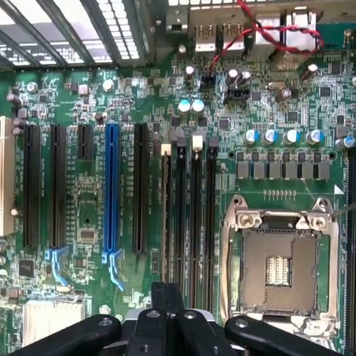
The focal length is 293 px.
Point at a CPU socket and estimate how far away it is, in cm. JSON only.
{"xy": [280, 270], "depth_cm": 20.0}
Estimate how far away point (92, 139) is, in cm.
21.4
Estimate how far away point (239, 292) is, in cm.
20.2
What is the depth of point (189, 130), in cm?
20.8
